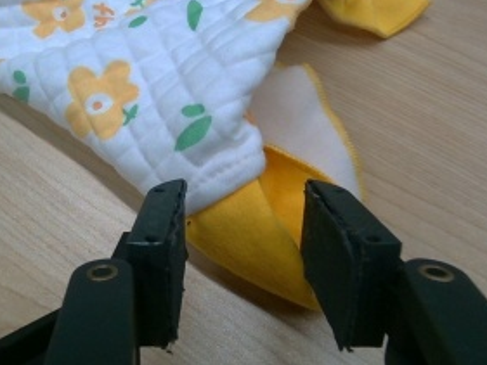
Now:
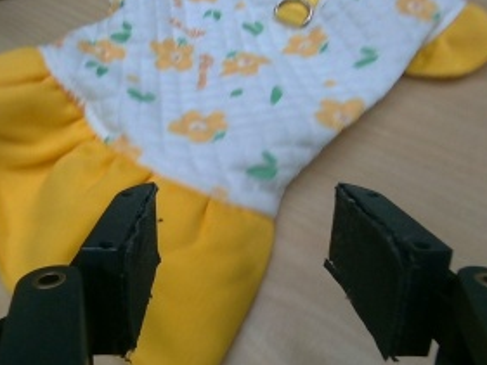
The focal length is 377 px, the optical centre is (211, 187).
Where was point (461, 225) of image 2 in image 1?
hidden
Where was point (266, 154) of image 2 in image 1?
moved
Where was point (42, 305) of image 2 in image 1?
on the gripper
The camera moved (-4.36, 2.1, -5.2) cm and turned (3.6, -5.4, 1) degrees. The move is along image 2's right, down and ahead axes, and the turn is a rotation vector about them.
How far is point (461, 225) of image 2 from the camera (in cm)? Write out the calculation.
Match in image 1: hidden, so can't triangulate
Depth by eye ≈ 16.5 cm
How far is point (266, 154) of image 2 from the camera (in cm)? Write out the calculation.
Match in image 1: it moved, so can't triangulate
Depth by eye ≈ 17.3 cm
